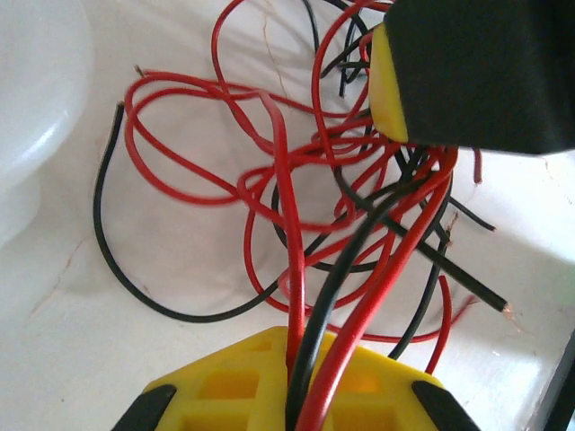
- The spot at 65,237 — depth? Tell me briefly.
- About 155 millimeters from the camera.
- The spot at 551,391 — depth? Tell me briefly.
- About 199 millimeters from the camera.
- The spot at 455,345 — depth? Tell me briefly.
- About 191 millimeters from the camera.
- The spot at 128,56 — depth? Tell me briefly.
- About 189 millimeters from the camera.
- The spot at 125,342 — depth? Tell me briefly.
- About 150 millimeters from the camera.
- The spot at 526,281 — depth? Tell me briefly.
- About 217 millimeters from the camera.
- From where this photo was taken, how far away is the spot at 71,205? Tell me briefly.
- About 160 millimeters.
